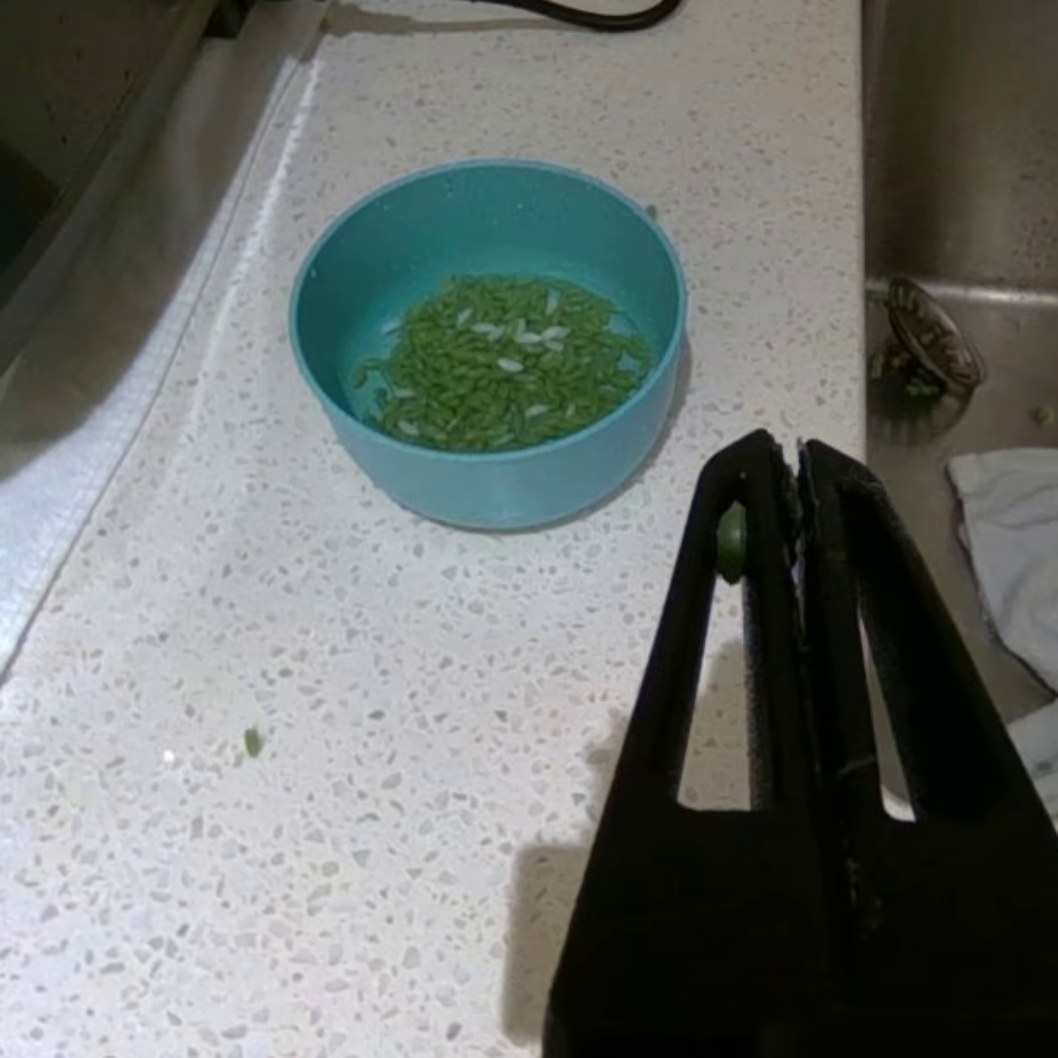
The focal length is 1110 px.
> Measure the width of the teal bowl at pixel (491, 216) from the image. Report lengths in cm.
11.5 cm
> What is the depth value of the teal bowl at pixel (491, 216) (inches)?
14.2 in
